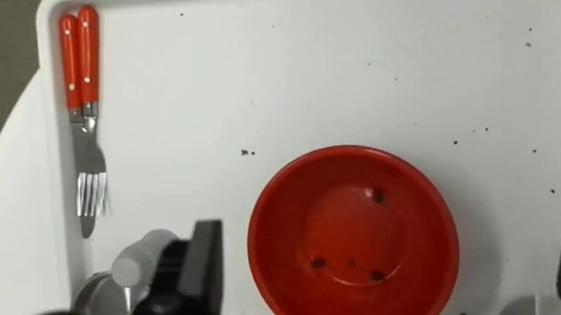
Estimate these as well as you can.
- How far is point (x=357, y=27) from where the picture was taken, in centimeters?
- 52.0 cm or so.
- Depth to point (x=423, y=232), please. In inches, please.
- It's 20.4 in away.
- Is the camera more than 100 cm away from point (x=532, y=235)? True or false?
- False
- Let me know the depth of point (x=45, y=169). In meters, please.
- It's 0.631 m away.
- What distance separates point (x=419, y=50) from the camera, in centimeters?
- Around 50.9 cm.
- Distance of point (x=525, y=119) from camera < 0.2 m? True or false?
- False
